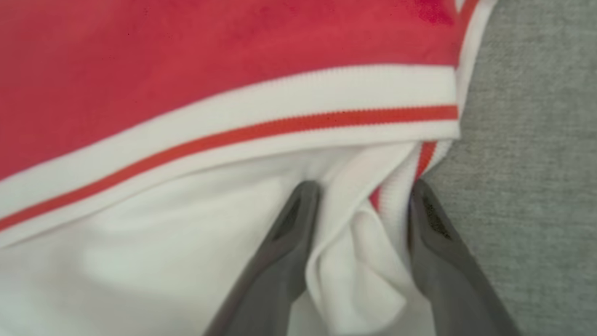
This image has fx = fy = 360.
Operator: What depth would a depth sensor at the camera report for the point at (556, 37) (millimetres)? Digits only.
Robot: 81
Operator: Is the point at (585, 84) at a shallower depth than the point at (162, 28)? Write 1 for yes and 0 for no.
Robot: 1
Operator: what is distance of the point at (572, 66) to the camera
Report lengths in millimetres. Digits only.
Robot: 80
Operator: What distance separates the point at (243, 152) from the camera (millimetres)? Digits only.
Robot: 103
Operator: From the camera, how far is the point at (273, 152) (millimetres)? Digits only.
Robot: 100
